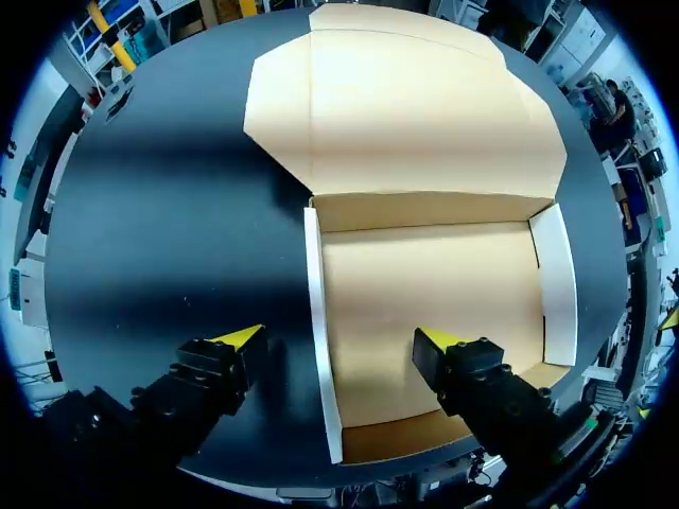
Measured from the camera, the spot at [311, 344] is 12.8cm away.
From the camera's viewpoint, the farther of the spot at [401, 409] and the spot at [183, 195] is the spot at [183, 195].
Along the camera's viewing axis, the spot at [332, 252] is 13.6cm out.
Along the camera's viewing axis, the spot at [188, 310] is 12.8cm out.
